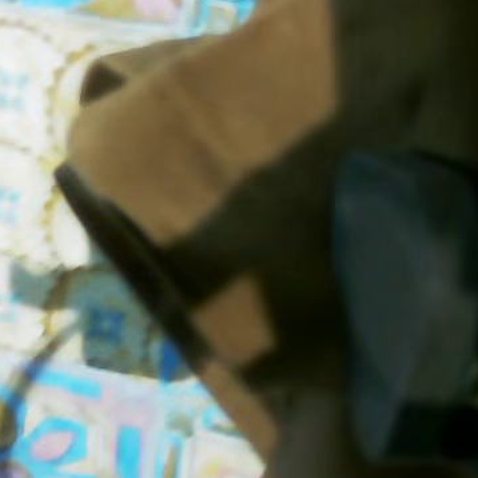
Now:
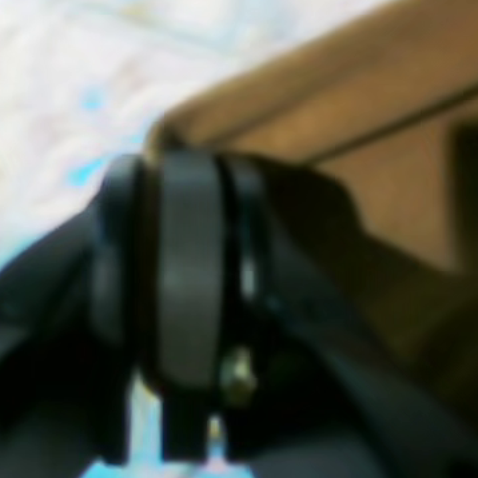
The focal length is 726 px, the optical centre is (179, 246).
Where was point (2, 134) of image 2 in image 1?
out of view
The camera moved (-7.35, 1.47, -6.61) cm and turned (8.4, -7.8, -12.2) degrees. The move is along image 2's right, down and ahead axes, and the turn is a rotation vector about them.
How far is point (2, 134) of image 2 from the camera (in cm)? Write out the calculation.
In image 1: out of view, so can't triangulate
Estimated depth ≈ 31.4 cm
